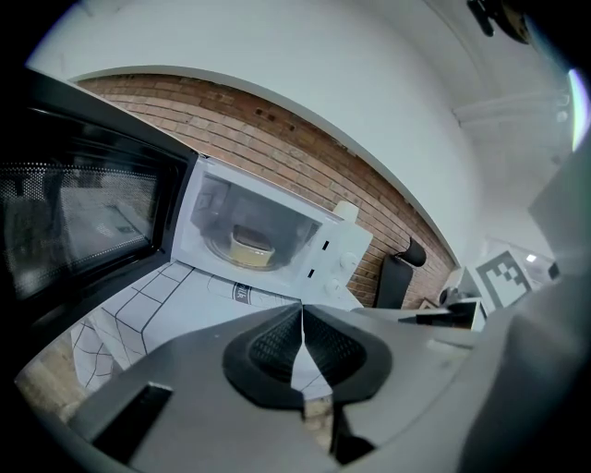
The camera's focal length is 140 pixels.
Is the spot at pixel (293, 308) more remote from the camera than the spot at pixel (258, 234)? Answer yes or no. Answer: No
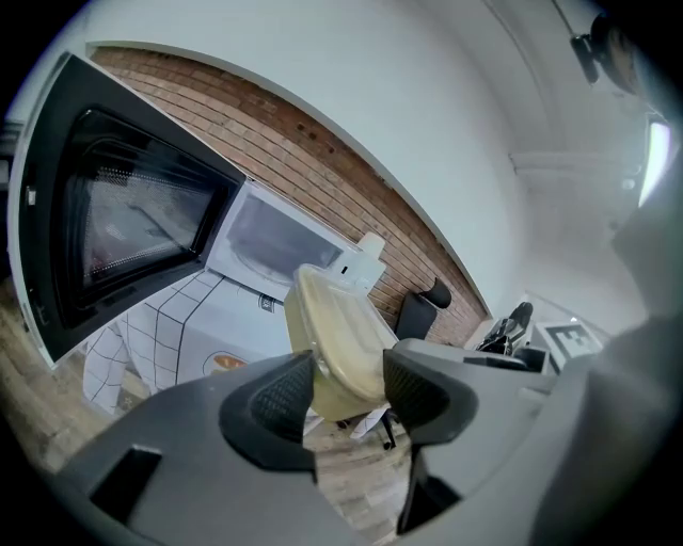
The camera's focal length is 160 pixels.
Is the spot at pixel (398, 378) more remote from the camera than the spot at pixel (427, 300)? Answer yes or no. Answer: No
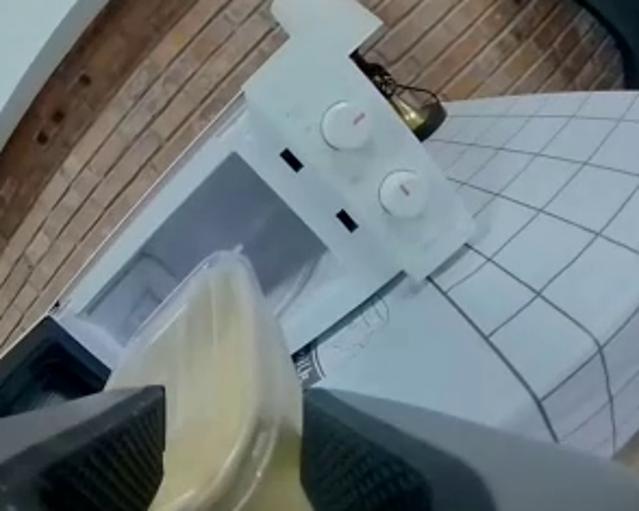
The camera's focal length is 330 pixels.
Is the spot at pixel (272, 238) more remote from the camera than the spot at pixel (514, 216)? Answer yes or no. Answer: Yes
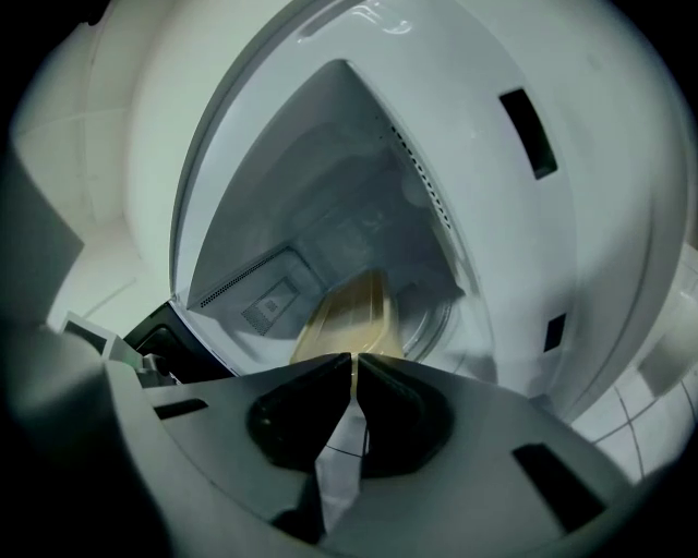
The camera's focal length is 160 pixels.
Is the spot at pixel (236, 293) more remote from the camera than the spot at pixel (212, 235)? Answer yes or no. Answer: Yes
